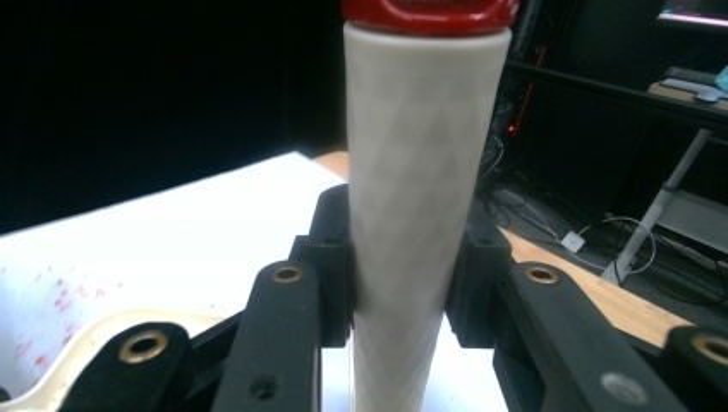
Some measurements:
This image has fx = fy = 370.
What's the range from the camera to the brush located at <418, 198>, in centimeters? Return JSON. -> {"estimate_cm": 7}
Could you check which is nearer to the camera, pixel <491, 69> or pixel <684, 225>? Return JSON. -> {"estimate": "pixel <491, 69>"}
What's the distance from my viewpoint to pixel <720, 205>, in centimeters? Return JSON. -> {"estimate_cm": 123}
Which is nearer in depth, pixel <52, 342> or pixel <658, 206>? Return JSON. -> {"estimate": "pixel <52, 342>"}
Which has the larger distance to the camera, pixel <529, 119> or pixel <254, 311>? Return JSON. -> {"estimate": "pixel <529, 119>"}
